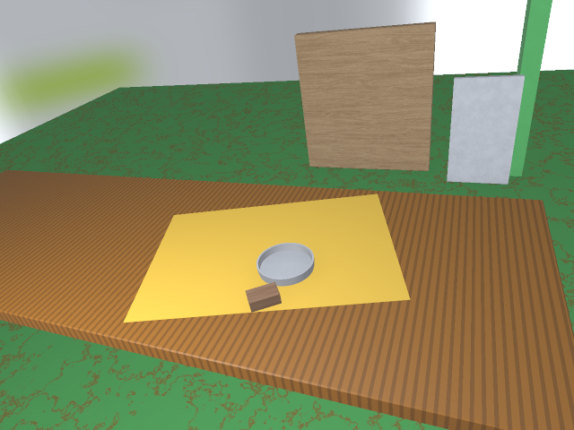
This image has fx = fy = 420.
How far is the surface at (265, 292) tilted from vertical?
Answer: 89°
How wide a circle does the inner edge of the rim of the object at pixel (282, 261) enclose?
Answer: 0.098 m
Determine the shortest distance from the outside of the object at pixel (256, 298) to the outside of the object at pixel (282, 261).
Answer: 0.011 m
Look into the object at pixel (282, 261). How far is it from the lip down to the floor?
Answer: 0.014 m
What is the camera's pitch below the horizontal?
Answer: 32°
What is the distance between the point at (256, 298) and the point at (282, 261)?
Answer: 0.121 m
